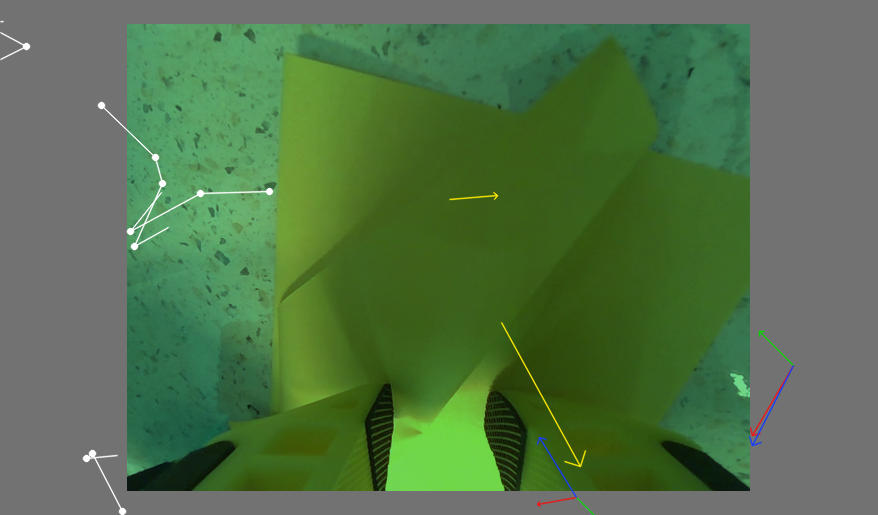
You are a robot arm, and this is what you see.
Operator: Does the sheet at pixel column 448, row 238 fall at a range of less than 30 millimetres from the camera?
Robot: no
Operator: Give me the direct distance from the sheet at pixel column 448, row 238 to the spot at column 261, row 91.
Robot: Roughly 51 millimetres in a straight line.
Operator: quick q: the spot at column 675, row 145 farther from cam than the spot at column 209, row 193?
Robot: no
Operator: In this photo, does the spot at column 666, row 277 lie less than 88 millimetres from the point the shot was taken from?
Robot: yes
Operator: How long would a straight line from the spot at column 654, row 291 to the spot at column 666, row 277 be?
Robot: About 3 millimetres.
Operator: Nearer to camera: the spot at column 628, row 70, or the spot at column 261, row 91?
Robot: The spot at column 628, row 70 is in front.
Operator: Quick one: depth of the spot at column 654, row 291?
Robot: 70 millimetres or so.
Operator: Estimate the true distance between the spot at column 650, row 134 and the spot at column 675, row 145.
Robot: Around 4 millimetres.
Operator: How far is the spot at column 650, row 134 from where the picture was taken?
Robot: I'd estimate 62 millimetres.
